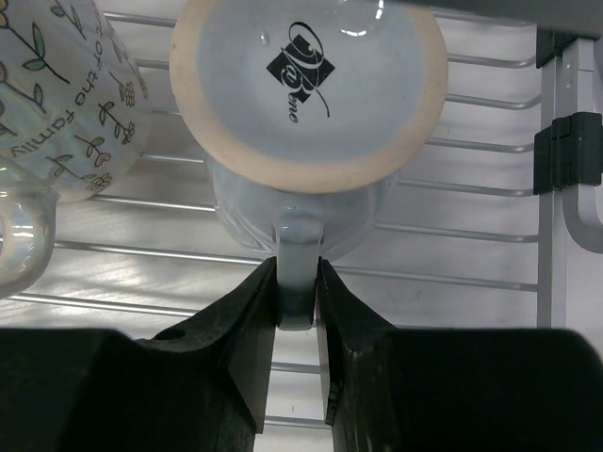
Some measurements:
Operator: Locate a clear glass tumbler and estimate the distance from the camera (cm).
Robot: can't see any clear glass tumbler
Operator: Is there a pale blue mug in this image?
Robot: yes
